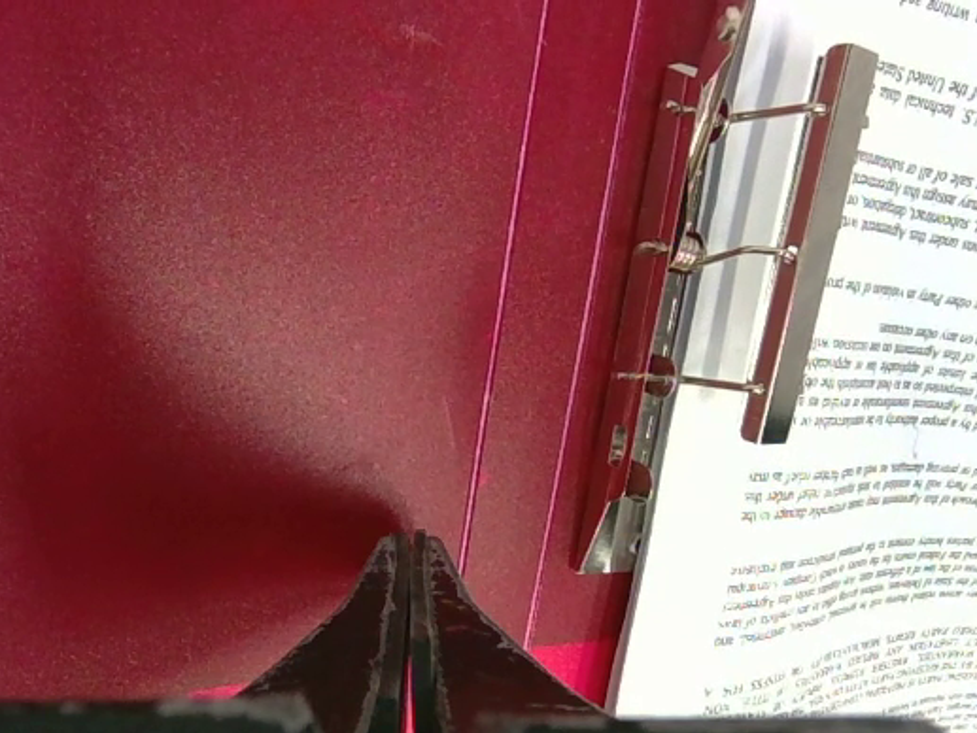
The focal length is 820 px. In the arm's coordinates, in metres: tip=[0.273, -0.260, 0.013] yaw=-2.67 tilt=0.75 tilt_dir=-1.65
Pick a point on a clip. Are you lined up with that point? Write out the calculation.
Clip: at (800, 248)
Going straight down, the gripper lands at: (401, 550)
Error right in the picture ~ 0.066 m
Error up in the picture ~ 0.055 m
Picture right, in the arm's axes = (cos(yaw), sin(yaw)) = (cos(-2.67), sin(-2.67)) = (-0.891, -0.454)
Picture up, in the arm's axes = (-sin(yaw), cos(yaw)) = (0.454, -0.891)
Move = error right * picture right + error up * picture up = 0.066 * (-0.891, -0.454) + 0.055 * (0.454, -0.891) = (-0.034, -0.079) m
New position = tip + move = (0.273, -0.260) + (-0.034, -0.079) = (0.239, -0.339) m
Length of the move = sqrt((-0.034)**2 + (-0.079)**2) = 0.086 m
Lined up (within 0.02 m)? 0.086 >= 0.02, so no
